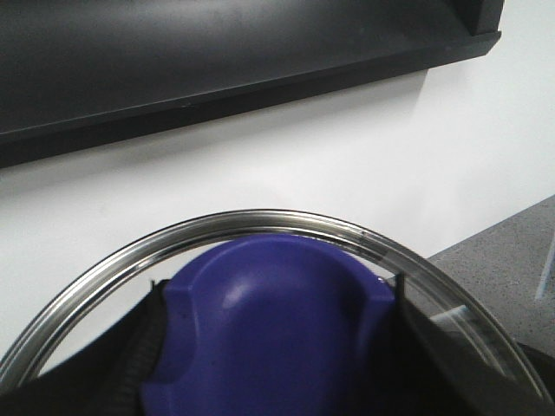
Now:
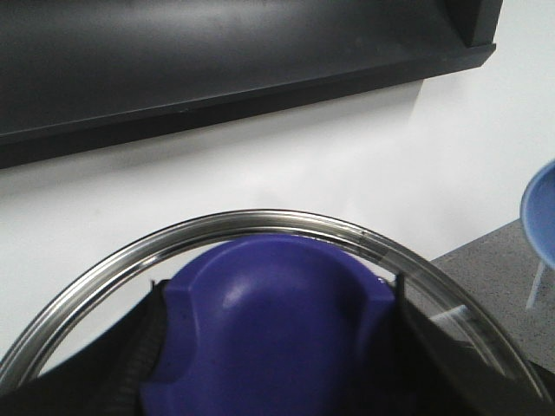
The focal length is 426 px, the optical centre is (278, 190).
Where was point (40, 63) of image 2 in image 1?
[40, 61]
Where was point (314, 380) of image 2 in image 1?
moved
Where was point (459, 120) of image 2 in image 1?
[464, 109]
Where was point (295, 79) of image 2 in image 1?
[297, 71]
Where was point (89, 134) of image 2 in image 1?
[91, 131]
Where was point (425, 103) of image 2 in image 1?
[430, 93]
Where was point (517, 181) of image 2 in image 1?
[524, 171]
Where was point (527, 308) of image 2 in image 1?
[536, 298]
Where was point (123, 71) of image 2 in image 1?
[124, 67]
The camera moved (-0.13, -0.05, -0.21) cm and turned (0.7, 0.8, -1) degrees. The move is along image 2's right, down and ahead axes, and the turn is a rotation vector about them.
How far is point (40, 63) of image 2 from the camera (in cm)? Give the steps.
In image 1: (40, 61)
Lens distortion: small
Corrected for the turn = (40, 61) rotated by (-0.7, -0.8, 1) degrees = (35, 61)
Parallax in x = 35 - 40 = -5 px, too small to triangulate
Depth by eye: about 25.2 cm
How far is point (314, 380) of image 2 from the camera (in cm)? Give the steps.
In image 1: it moved, so can't triangulate
Depth by eye: about 10.3 cm
